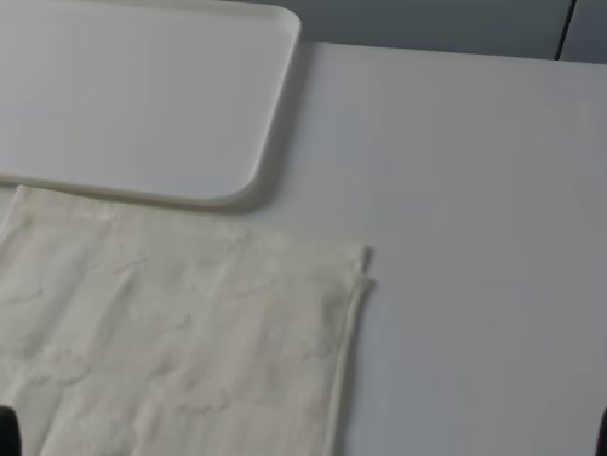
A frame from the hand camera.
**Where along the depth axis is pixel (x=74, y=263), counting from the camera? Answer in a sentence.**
From where the picture was taken, pixel (x=74, y=263) is about 19.0 in away.

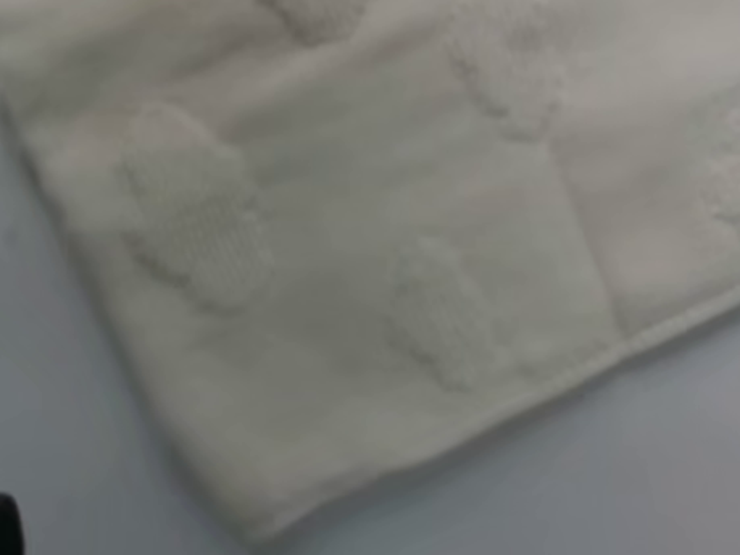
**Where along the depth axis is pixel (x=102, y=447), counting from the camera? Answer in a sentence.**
From where the picture was taken, pixel (x=102, y=447) is about 9.8 in away.

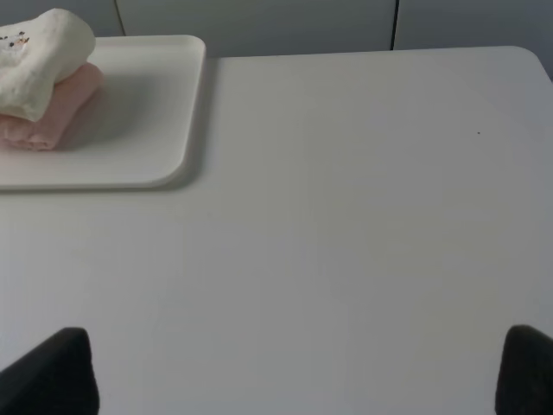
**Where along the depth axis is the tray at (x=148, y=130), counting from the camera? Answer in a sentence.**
From where the picture was taken, the tray at (x=148, y=130) is about 22.8 in away.

